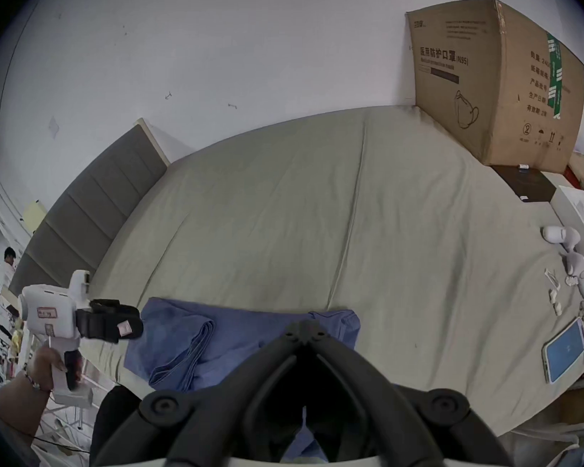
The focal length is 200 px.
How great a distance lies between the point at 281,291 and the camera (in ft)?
1.095

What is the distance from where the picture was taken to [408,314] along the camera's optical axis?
0.809 ft

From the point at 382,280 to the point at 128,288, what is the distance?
0.672m

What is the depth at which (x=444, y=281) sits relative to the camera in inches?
10.09

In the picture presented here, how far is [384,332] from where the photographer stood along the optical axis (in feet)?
0.794

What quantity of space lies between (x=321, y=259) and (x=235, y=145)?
0.788m

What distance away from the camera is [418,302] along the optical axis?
0.826 ft

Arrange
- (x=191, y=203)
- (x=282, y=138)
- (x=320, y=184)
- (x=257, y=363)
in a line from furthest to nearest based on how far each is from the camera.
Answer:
1. (x=282, y=138)
2. (x=191, y=203)
3. (x=320, y=184)
4. (x=257, y=363)

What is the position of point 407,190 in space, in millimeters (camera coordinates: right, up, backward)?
(258, 99, -402)

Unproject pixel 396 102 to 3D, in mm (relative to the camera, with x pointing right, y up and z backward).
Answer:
(523, 679, -808)

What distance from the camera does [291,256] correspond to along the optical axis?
0.376 metres

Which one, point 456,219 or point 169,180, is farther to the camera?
point 169,180

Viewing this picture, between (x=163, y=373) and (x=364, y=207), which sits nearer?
(x=163, y=373)

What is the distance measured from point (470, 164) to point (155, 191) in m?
1.310

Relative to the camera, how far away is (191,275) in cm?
42.2

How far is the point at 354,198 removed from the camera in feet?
1.411

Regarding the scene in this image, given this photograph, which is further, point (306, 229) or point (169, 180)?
point (169, 180)

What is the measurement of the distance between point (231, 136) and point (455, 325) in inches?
48.37

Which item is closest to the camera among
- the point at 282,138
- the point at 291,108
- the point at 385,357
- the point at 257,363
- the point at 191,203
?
the point at 257,363

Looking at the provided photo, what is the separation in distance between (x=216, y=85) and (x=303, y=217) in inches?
36.74

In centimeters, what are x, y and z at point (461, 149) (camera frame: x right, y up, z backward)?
(53.7, 27.7, -46.0)

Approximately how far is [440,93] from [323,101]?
21.83 inches

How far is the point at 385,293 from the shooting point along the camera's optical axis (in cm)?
27.9
